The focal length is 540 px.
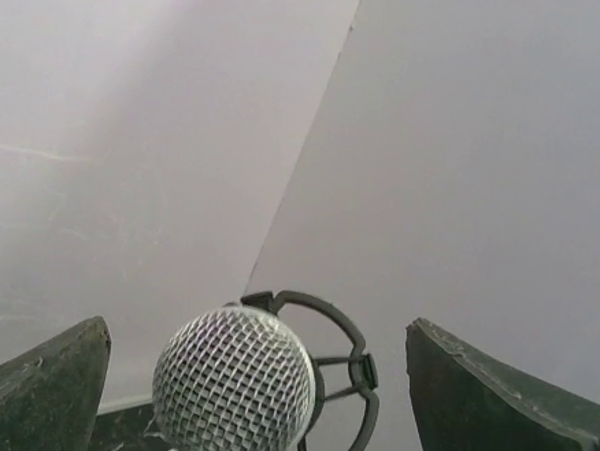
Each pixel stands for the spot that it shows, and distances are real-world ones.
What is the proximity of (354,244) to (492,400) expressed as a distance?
1.785ft

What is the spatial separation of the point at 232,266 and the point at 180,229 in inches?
4.59

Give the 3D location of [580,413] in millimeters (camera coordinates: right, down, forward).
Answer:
(43, 29, 84)

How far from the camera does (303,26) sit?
591 mm

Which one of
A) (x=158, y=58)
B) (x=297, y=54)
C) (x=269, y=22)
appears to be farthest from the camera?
(x=297, y=54)

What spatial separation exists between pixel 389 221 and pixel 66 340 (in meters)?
0.509

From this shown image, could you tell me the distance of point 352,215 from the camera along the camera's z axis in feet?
2.094

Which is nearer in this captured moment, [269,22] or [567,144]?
[567,144]

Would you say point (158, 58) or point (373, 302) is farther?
point (373, 302)

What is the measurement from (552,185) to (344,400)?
0.337m

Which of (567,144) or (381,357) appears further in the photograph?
(381,357)

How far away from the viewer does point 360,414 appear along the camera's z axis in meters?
0.628

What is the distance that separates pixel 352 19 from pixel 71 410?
0.594 metres

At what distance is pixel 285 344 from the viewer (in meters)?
0.164

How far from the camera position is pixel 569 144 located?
476 millimetres

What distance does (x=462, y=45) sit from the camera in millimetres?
543

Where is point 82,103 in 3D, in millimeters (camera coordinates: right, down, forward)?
(-199, -112, 485)

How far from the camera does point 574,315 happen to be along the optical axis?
471mm

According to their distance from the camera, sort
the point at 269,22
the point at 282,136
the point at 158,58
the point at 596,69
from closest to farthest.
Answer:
1. the point at 596,69
2. the point at 158,58
3. the point at 269,22
4. the point at 282,136

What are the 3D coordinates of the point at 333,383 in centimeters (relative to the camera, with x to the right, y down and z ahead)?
(4.1, 19.5, 65.8)

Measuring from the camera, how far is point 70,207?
1.742ft

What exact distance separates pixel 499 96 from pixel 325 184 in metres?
0.224

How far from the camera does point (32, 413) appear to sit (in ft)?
0.310
